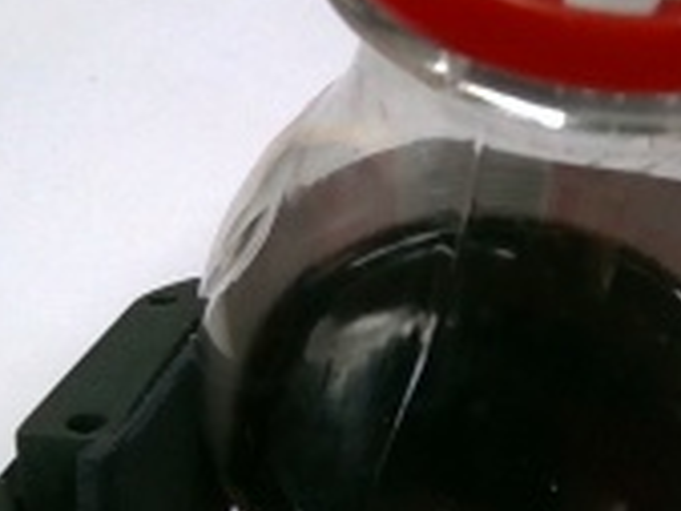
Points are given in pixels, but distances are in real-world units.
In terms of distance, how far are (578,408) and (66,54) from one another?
12.96 inches

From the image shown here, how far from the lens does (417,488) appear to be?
0.073 m

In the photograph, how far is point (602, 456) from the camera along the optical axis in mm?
69

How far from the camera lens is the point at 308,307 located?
78mm

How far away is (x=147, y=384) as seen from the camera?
0.274 ft

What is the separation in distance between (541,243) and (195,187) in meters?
0.255

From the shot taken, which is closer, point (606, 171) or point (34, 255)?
point (606, 171)

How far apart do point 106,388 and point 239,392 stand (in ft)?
0.039

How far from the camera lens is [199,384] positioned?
0.090 m

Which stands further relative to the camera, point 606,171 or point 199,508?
point 199,508

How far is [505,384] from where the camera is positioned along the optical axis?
7.0 cm

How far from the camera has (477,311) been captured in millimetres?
71

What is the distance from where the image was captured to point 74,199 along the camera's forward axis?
313mm

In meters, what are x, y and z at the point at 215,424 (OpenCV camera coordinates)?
(-0.012, 0.017, 0.088)

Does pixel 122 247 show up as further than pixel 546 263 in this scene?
Yes

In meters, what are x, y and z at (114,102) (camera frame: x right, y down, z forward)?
(-0.082, -0.056, 0.343)
